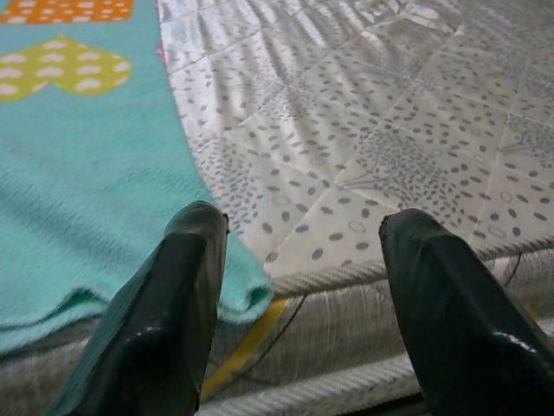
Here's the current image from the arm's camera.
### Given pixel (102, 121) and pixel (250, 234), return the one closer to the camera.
pixel (250, 234)

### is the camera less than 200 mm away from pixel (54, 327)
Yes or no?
Yes.

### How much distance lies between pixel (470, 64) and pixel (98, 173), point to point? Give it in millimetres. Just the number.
423

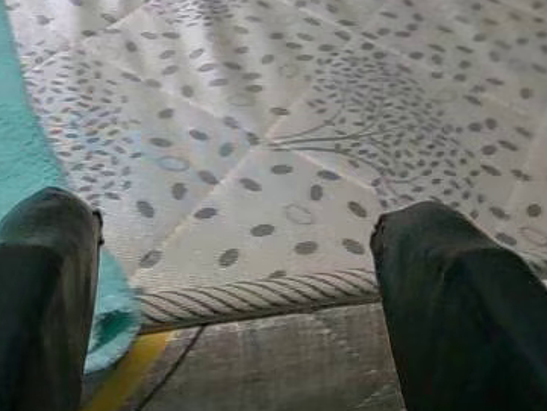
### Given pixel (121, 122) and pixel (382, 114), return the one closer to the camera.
pixel (121, 122)

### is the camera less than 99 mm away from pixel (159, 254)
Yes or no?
No.

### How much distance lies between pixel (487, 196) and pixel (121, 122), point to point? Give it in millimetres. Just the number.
154

